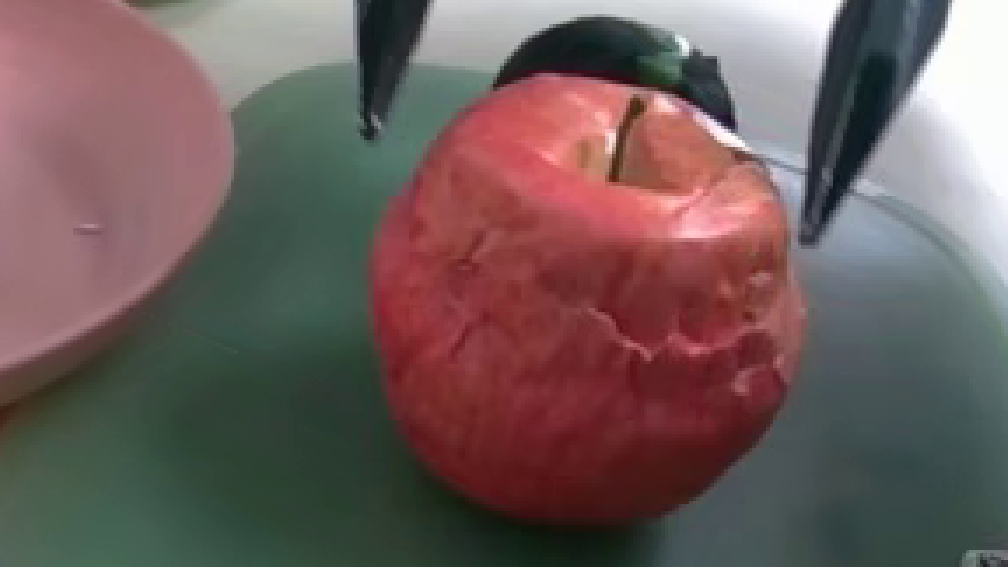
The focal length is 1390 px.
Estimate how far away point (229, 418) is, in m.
0.264
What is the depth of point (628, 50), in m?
0.283
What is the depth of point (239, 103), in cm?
35.8
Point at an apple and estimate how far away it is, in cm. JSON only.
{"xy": [582, 285], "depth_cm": 21.0}
